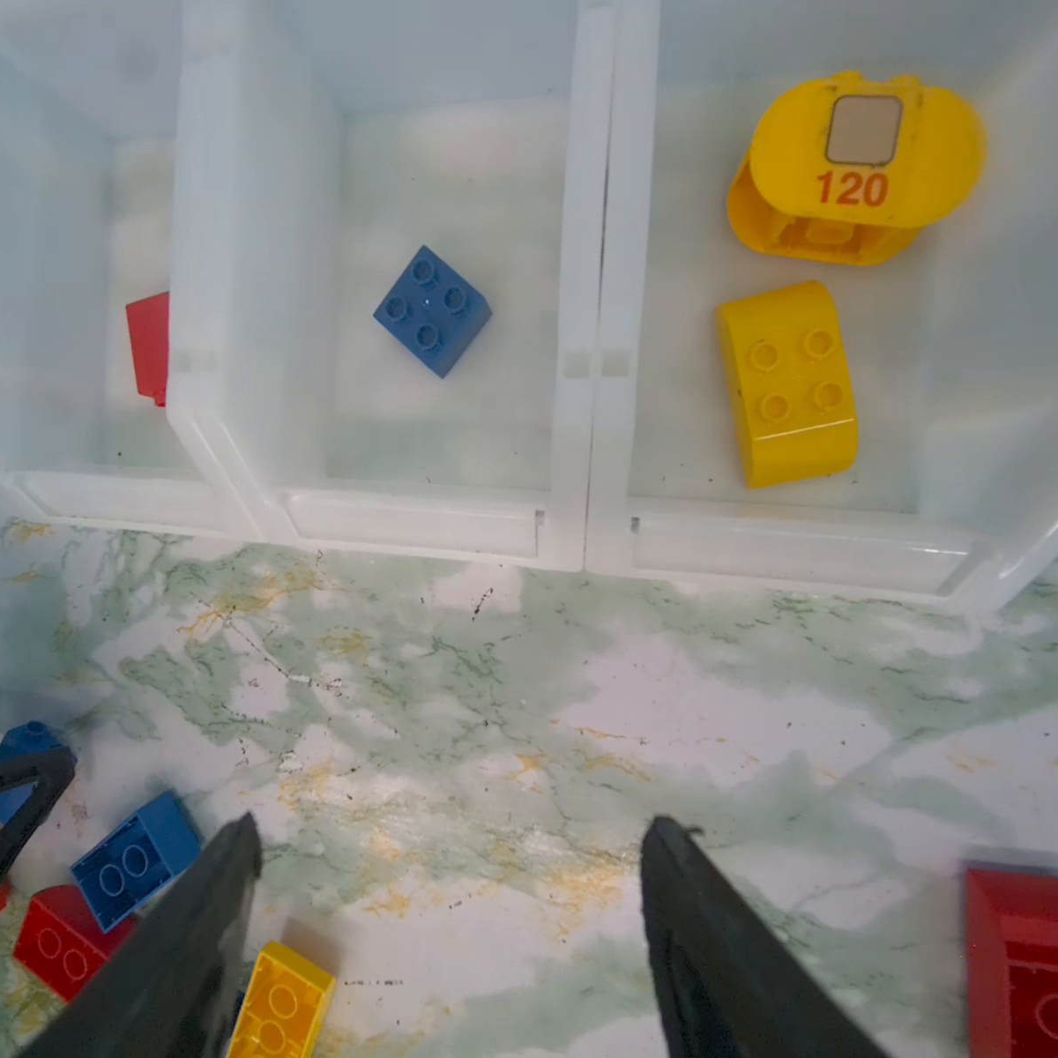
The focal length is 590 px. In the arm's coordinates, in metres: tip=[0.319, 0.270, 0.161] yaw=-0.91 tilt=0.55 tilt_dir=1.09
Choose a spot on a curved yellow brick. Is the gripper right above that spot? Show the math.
Curved yellow brick: pixel (788, 384)
Going straight down, the gripper lands at: (529, 658)
Error right in the picture ≈ 0.087 m
Error up in the picture ≈ 0.093 m
Picture right, in the arm's axes = (cos(yaw), sin(yaw)) = (cos(-0.91), sin(-0.91)) = (0.614, -0.790)
Picture up, in the arm's axes = (-sin(yaw), cos(yaw)) = (0.790, 0.614)
Move = error right × picture right + error up × picture up = 0.087 × (0.614, -0.790) + 0.093 × (0.790, 0.614) = (0.127, -0.012) m
Goal = tip + move = (0.319, 0.270) + (0.127, -0.012) = (0.446, 0.258) m
Length of the move = √(0.127² + (-0.012)²) = 0.128 m
Lined up (within 0.02 m)? 0.128 ≥ 0.02, so no
